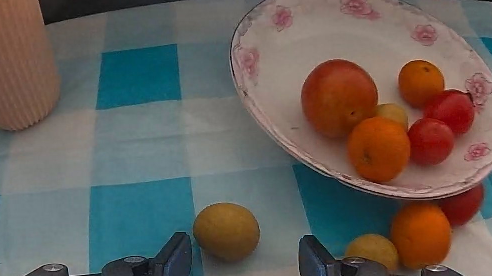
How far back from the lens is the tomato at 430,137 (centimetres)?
18.7 cm
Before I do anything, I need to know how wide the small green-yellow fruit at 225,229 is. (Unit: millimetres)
30 mm
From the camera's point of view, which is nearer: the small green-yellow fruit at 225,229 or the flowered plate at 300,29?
the small green-yellow fruit
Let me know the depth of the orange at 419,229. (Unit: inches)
6.4 in
